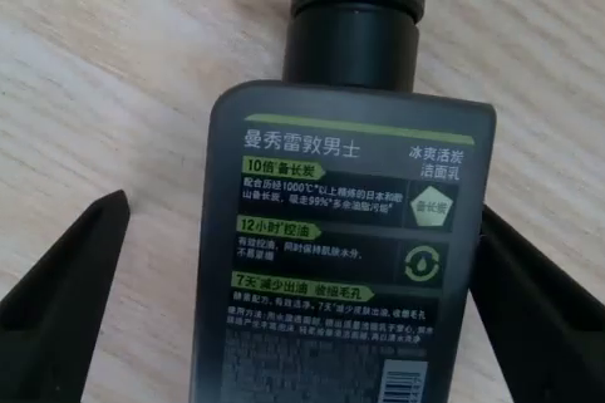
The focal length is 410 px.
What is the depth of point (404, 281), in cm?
8.9
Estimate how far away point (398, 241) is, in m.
0.087
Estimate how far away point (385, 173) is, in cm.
8.6
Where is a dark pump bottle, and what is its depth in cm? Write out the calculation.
Position in the image: (349, 158)
Endpoints: (204, 207), (477, 228)
Size in pixels = √((477 - 204)² + (228 - 207)²) = 274 px
Physical size ≈ 5.9 cm
Depth = focal length · physical size / size in pixels = 410 · 5.9 / 274 = 8.8 cm
